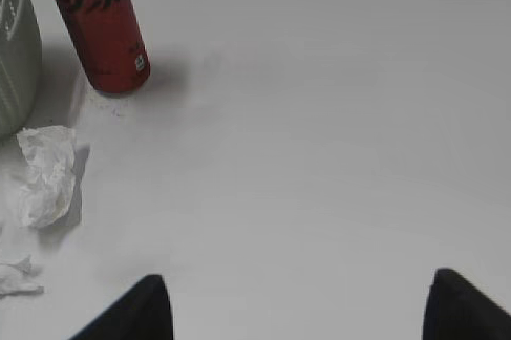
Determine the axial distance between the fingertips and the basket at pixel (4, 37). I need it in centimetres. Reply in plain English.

Counting only the direction the gripper points, the basket at pixel (4, 37) is ahead of the jaw tips by 30.6 centimetres.

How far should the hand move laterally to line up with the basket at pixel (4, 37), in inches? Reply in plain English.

For the fingers to line up with the basket at pixel (4, 37), the hand should shift 8.4 inches to the left.

